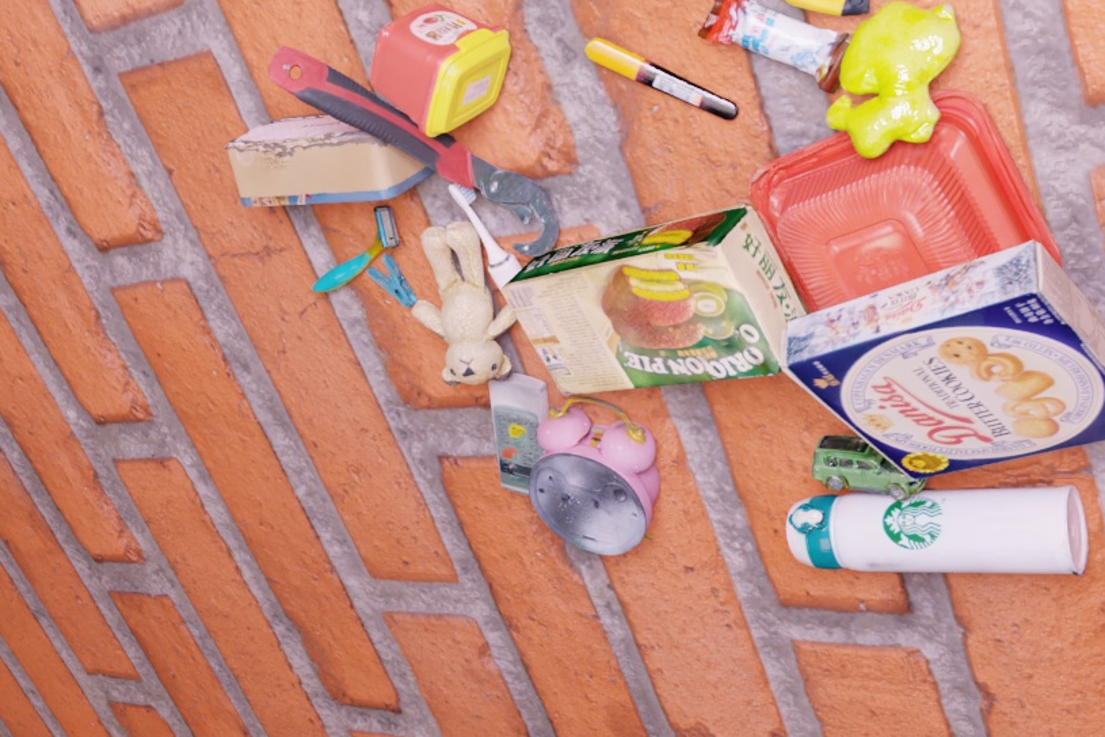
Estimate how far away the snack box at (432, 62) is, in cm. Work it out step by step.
Edges: (370, 71), (506, 70)
Physical span ≈ 10.6 cm
Span in the image = √((506 − 370)² + (71 − 70)²) = 136 px
Focal length ≈ 1240 px
Depth = focal length × physical span ÷ span in the image = 1240 × 10.6 ÷ 136 = 96.6 cm
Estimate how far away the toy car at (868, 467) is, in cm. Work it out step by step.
Edges: (812, 470), (925, 480)
Physical span ≈ 9.1 cm
Span in the image = √((925 − 812)² + (480 − 470)²) = 113 px
Depth = focal length × physical span ÷ span in the image = 1240 × 9.1 ÷ 113 = 99.9 cm
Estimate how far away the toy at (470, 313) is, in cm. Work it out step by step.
Edges: (426, 228), (496, 378)
Physical span ≈ 14.6 cm
Span in the image = √((496 − 426)² + (378 − 228)²) = 166 px
Depth = focal length × physical span ÷ span in the image = 1240 × 14.6 ÷ 166 = 109.1 cm
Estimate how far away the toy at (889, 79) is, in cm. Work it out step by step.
Edges: (915, 4), (870, 159)
Physical span ≈ 10.5 cm
Span in the image = √((915 − 870)² + (159 − 4)²) = 161 px
Depth = focal length × physical span ÷ span in the image = 1240 × 10.5 ÷ 161 = 80.9 cm
